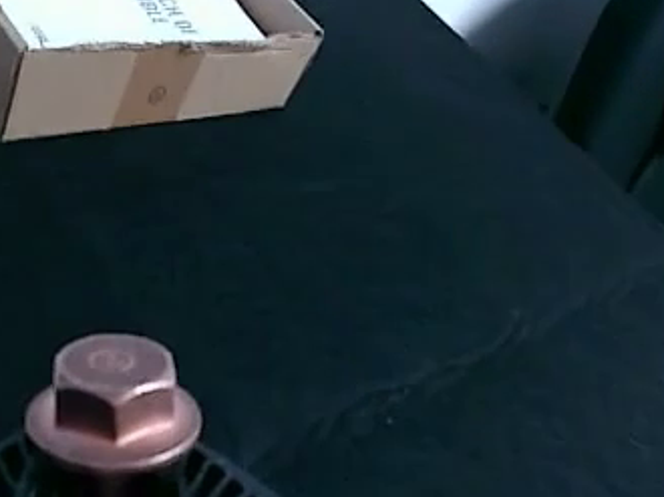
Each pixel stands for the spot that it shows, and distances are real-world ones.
need distance point (x=137, y=256) to point (x=115, y=479)
No need to be exact. Answer: 11 in.
Quick one: depth of point (x=308, y=41)? No need to be exact. Answer: 20 in.
Give me the depth of point (x=7, y=459). No need to be exact. Answer: 4 in.
please estimate depth for point (x=236, y=230)
No need to be exact. Answer: 17 in.
What depth would a depth sensor at the camera report for point (x=115, y=174)? No need to be exact. Answer: 17 in.
Judging by depth only, is point (x=115, y=479) nearer to the viewer than point (x=137, y=256)? Return a boolean. Answer: True
